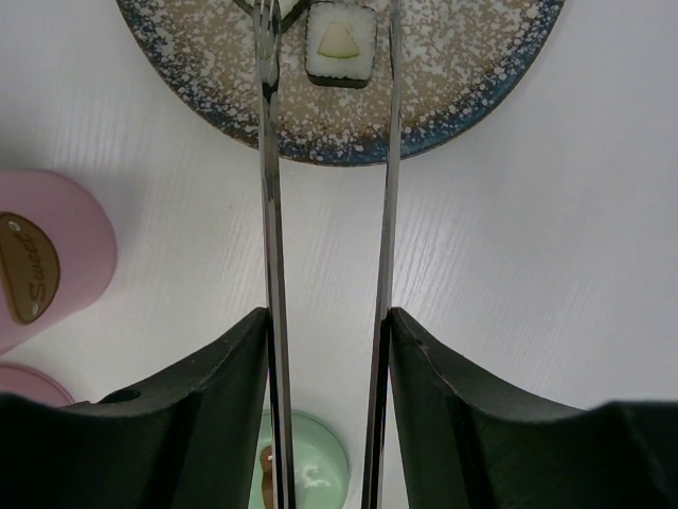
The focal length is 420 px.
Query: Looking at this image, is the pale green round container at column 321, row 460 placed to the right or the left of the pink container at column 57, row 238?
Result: right
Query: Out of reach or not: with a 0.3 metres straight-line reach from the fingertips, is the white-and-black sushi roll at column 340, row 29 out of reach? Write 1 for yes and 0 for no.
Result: 0
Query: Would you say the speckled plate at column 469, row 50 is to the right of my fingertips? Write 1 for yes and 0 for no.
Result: 1
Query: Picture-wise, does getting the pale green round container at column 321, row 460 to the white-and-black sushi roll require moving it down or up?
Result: up
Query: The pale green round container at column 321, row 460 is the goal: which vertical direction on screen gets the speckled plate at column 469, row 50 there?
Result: down
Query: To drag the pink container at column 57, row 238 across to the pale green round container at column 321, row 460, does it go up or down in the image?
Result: down
